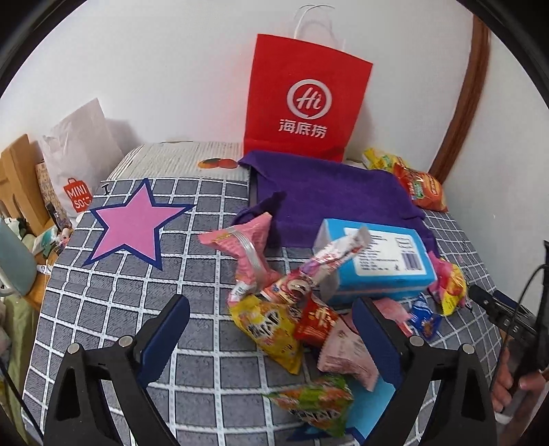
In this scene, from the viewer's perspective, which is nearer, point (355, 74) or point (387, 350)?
point (387, 350)

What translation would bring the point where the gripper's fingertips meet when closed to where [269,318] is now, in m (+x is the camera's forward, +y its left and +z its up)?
(0.028, 0.001, -0.029)

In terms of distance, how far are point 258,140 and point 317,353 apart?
1.265 feet

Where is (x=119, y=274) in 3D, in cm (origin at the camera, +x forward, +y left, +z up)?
(20.5, 18.3, -4.5)

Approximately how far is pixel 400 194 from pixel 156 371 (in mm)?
482

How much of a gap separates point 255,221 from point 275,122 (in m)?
0.253

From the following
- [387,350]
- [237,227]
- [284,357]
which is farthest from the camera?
[237,227]

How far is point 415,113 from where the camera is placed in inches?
17.65

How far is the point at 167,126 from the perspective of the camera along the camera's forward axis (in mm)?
431

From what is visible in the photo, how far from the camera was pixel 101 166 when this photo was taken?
1.141ft

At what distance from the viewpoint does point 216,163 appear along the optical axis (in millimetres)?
408

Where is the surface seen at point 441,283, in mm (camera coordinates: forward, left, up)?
(238, -259, -69)

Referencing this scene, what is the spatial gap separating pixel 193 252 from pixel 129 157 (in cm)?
34.2

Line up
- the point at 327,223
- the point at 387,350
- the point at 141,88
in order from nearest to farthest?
the point at 387,350, the point at 327,223, the point at 141,88

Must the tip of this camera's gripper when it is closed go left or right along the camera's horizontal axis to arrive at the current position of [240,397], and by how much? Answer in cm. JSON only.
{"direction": "left", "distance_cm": 2.7}

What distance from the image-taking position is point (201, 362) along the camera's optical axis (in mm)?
166

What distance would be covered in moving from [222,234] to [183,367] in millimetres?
137

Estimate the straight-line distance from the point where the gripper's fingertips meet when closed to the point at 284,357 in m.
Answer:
0.083

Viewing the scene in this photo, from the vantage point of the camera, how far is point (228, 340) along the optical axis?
0.619 feet

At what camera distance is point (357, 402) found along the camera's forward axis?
0.150 metres

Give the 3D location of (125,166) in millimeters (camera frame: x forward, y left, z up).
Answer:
(362, 316, 156)

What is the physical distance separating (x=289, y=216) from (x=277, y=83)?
245mm

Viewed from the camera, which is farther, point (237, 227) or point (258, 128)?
point (258, 128)

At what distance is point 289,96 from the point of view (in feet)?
1.071

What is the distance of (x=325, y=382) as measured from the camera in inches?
5.60

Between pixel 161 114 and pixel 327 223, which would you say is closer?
pixel 327 223

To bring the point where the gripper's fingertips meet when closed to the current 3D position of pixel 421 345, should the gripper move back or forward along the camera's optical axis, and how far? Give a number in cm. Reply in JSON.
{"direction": "back", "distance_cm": 7.1}
